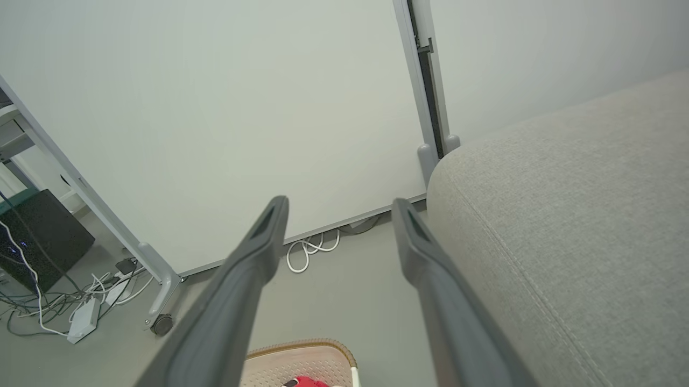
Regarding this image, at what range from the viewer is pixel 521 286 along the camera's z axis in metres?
0.231

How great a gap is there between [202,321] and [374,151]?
0.712 meters

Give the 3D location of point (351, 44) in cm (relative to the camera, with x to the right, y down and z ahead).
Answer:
(2.3, -34.7, 60.8)

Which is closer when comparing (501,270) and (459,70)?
(501,270)

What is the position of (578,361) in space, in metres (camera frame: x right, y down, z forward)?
(0.165, 0.119, 0.171)

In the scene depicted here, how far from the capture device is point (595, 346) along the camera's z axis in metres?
0.168

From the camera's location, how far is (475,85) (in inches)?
26.31

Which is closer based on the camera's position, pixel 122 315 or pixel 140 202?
pixel 140 202

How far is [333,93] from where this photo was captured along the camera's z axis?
66.1cm

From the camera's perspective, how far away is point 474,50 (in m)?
0.625

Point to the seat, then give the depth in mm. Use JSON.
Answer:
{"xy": [565, 215], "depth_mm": 243}

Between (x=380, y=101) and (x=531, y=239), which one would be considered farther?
(x=380, y=101)

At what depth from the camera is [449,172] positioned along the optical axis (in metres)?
0.418

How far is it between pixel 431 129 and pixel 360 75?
0.821 feet

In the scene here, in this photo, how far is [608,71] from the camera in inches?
25.74

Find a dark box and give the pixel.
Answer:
(38,242)

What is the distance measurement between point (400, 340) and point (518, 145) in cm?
44.8

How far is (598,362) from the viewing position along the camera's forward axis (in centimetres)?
16.2

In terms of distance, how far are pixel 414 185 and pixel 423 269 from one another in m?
0.763
